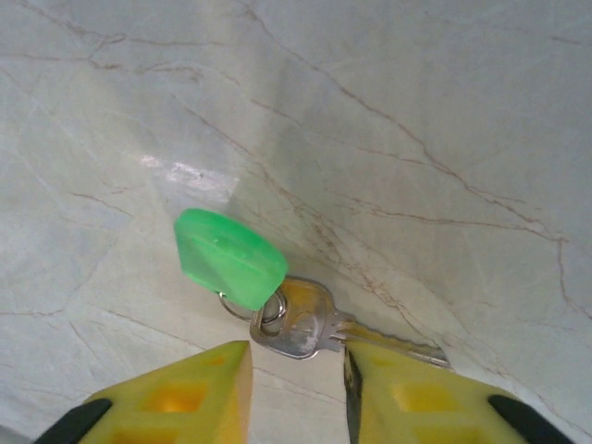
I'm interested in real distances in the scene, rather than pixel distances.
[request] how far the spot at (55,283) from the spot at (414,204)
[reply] I get 10.9 centimetres.
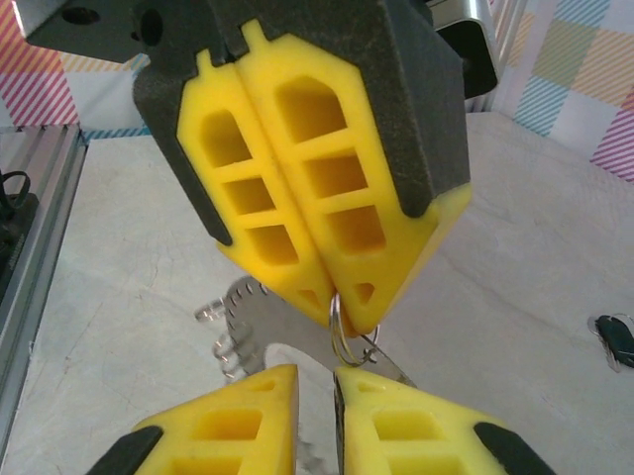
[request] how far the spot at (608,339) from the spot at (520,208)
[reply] I get 19.9 centimetres.
